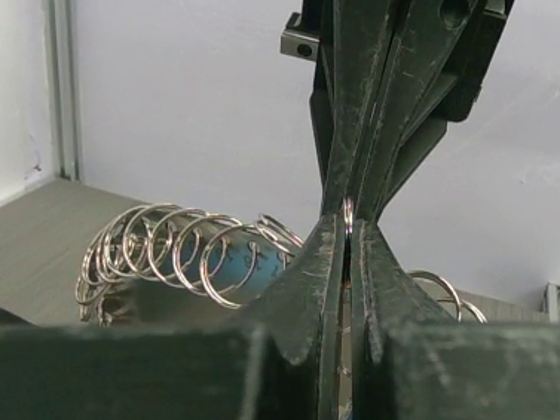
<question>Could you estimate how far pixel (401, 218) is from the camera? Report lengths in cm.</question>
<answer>77.1 cm</answer>
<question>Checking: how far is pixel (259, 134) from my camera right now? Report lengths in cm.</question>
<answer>80.0 cm</answer>
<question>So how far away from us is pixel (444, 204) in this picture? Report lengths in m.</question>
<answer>0.740 m</answer>
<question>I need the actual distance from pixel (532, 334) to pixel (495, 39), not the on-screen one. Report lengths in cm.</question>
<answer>17.6 cm</answer>
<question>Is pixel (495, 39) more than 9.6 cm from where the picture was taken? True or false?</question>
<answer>true</answer>
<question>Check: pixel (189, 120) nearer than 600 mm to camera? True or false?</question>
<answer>false</answer>
